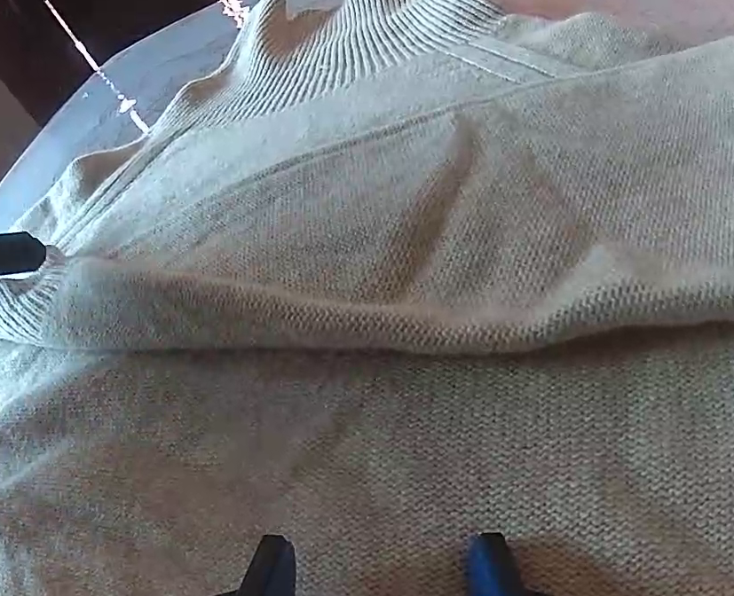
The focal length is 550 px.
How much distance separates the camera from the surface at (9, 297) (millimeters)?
around 246 millimeters

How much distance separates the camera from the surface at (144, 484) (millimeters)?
around 167 millimeters

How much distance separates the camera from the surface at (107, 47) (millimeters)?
around 2811 millimeters

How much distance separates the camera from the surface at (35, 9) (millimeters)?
around 2416 millimeters

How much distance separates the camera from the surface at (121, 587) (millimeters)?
around 145 millimeters

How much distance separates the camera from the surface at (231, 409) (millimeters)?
around 174 millimeters

